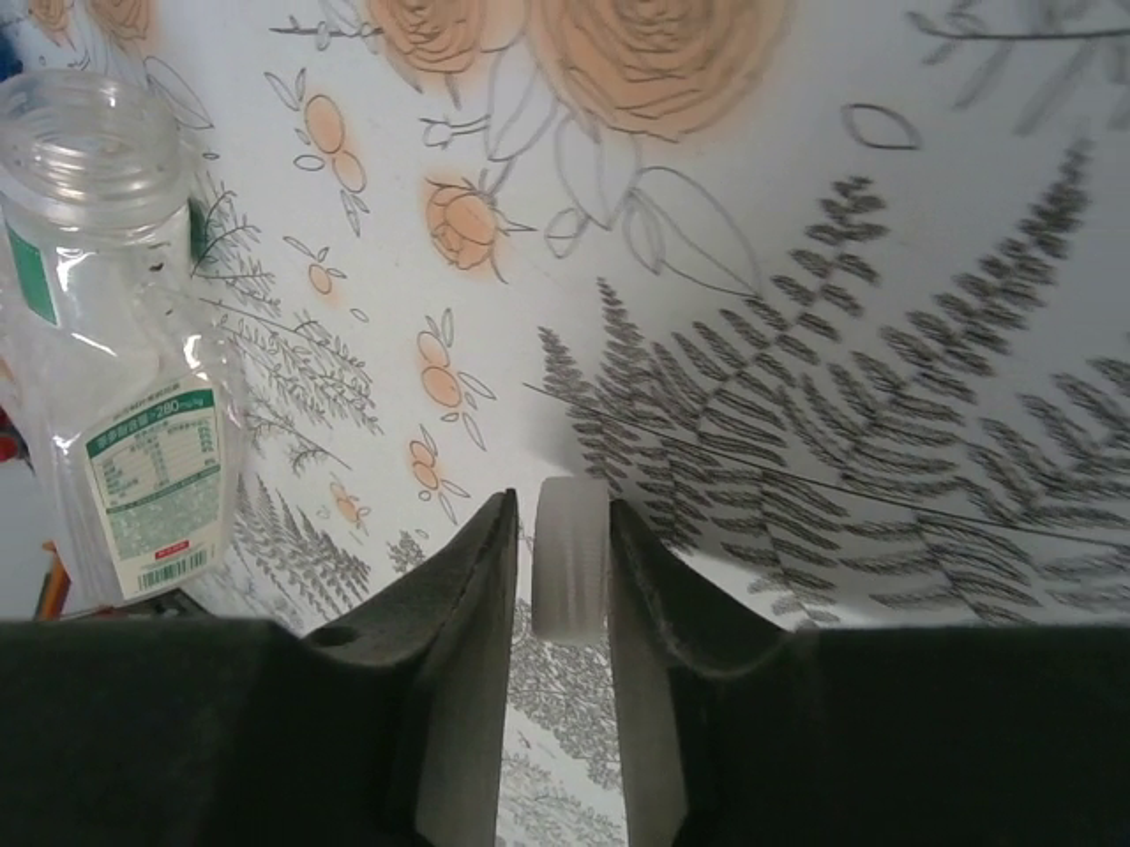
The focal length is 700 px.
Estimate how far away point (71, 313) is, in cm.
18.0
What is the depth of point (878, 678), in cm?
3.3
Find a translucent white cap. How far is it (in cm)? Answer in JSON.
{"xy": [89, 142], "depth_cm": 16.4}
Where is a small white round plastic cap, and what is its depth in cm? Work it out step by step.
Pixel: (571, 528)
Endpoints: (570, 477), (570, 643)
Span in pixels = 643 - 477 = 166 px
Physical span ≈ 3.3 cm
Distance from the camera = focal length · physical span / span in pixels = 700 · 3.3 / 166 = 13.9 cm
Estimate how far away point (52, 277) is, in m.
0.172
